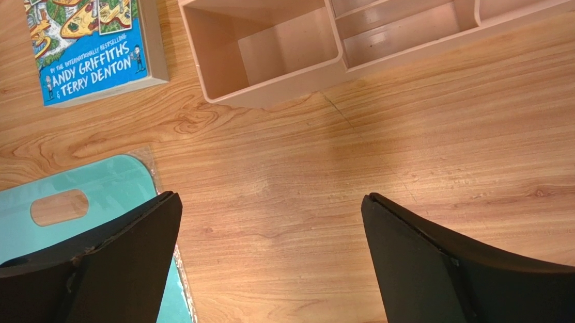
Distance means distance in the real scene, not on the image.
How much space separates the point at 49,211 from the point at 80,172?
64 mm

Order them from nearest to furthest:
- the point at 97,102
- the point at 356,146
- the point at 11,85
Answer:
the point at 356,146 → the point at 97,102 → the point at 11,85

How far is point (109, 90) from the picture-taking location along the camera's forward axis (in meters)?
0.29

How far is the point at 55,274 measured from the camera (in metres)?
0.06

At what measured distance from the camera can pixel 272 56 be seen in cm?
27.2

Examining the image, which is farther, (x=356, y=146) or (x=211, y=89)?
(x=356, y=146)

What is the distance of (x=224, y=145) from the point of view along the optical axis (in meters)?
0.29

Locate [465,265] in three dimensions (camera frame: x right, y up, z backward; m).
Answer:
(0.037, -0.022, -0.072)

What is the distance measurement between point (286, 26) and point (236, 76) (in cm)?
6.0

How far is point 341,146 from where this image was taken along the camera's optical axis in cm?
26.9

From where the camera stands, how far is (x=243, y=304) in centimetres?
30.4

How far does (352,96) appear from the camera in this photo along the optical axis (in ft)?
0.86

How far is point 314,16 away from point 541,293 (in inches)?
9.81

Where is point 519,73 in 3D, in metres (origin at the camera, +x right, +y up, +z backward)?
(0.160, 0.061, -0.237)

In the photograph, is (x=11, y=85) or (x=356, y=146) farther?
(x=11, y=85)

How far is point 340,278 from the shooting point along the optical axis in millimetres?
280

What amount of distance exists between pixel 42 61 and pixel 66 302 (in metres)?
0.33

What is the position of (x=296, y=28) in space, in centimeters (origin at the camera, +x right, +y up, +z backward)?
(0.7, 10.6, -26.5)

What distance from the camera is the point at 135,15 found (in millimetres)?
267

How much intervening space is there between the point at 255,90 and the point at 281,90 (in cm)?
2.9

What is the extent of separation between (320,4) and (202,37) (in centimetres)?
9.9

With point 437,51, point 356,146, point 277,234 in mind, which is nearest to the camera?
point 437,51

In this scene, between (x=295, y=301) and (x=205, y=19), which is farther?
(x=295, y=301)
